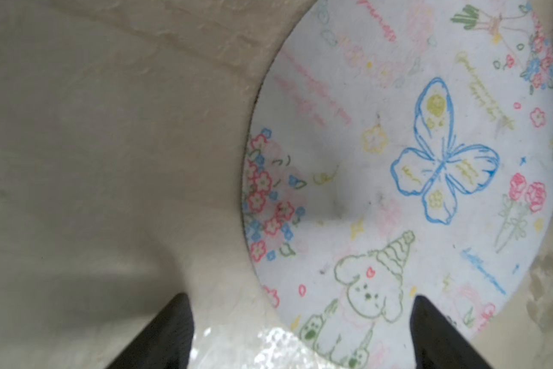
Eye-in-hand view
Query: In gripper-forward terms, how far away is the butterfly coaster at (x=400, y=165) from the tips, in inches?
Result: approx. 1.7 inches
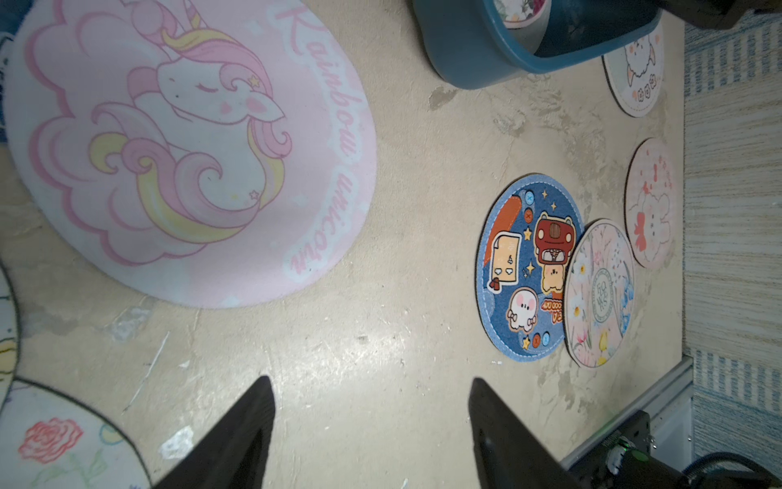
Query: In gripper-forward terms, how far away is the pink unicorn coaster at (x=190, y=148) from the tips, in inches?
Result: approx. 3.4 inches
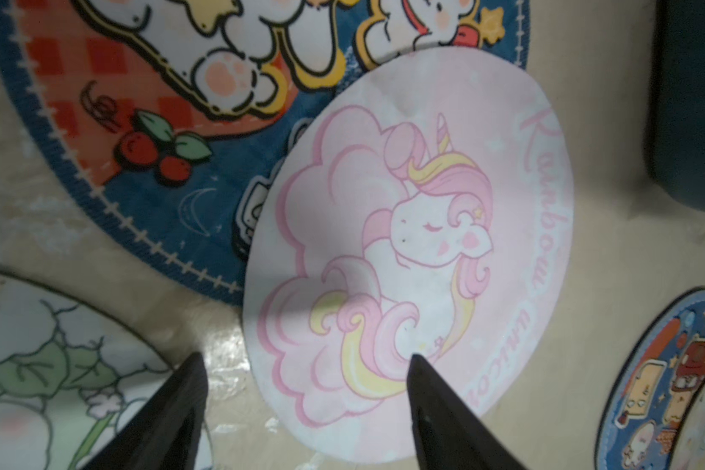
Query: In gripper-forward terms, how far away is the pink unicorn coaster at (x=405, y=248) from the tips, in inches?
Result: approx. 1.5 inches
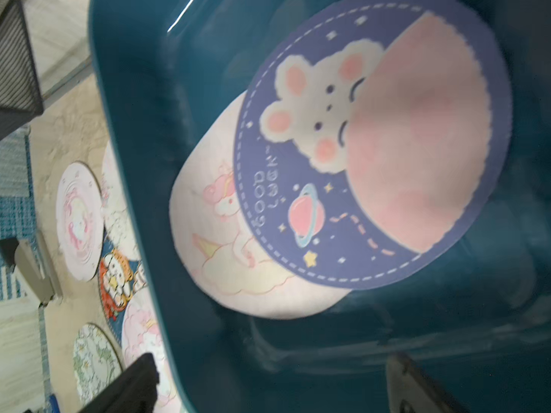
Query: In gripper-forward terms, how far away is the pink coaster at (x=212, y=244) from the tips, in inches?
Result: approx. 5.2 inches
